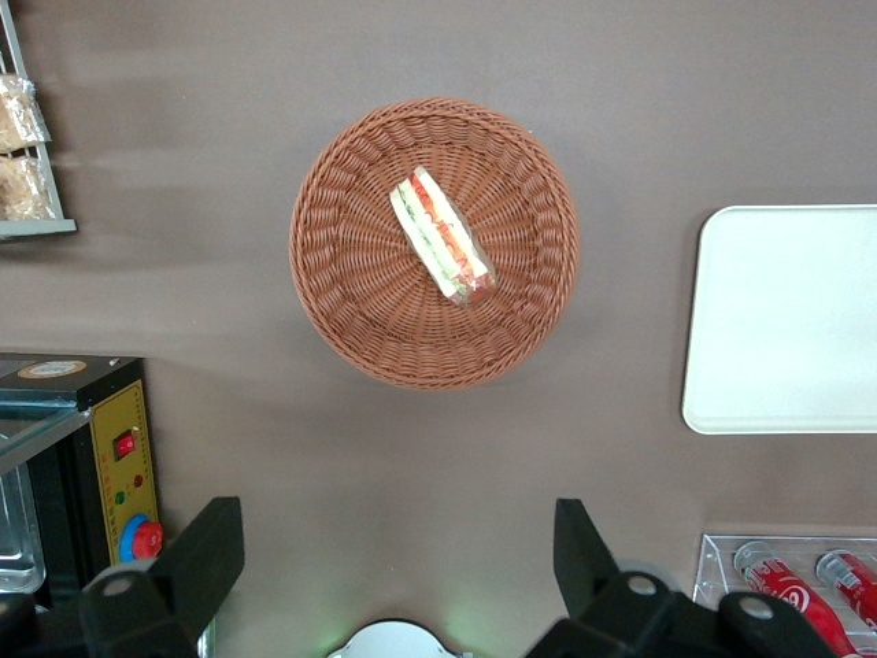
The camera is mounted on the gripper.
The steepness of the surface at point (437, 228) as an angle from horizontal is 40 degrees.
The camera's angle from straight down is 14 degrees.
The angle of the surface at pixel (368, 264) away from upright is 89 degrees.
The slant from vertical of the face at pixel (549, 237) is 28 degrees.
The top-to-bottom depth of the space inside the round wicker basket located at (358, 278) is 0.046 m.
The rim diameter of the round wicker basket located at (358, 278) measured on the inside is 0.273 m.
